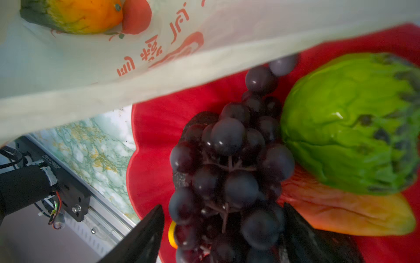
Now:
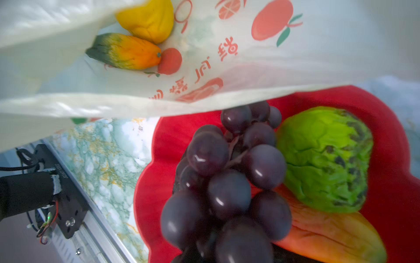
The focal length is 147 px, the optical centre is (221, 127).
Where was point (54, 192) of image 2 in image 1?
[51, 184]
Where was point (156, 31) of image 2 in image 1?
out of view
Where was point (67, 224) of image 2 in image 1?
[74, 210]
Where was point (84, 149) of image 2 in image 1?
[66, 137]
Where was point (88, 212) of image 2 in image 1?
[92, 197]
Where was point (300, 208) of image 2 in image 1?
[313, 185]
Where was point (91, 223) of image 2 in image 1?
[98, 207]
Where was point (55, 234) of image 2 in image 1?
[67, 218]
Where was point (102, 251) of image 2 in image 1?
[115, 229]
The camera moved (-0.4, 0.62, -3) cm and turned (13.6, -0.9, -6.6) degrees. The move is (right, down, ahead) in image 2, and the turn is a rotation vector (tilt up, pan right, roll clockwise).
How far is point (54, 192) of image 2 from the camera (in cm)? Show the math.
Match in image 1: (51, 184)
Lens distortion: small
With the camera's turn undone = (51, 184) rotated by (-13.6, 0.9, 6.6) degrees = (30, 204)
Parallax in x = 30 - 54 = -24 px
Pixels from centre = 30 - 221 = -191 px
Depth = (focal length · move right - pixels from centre · move ahead) / parallax = (147 · (-0.4) - (-191) · (-3)) / (-24) = (-58.8 - 573) / (-24) = -631.8 / (-24) = 26.3 cm
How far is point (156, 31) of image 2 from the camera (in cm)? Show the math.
Match in image 1: out of view, so can't triangulate
Depth by eye ≈ 20.3 cm
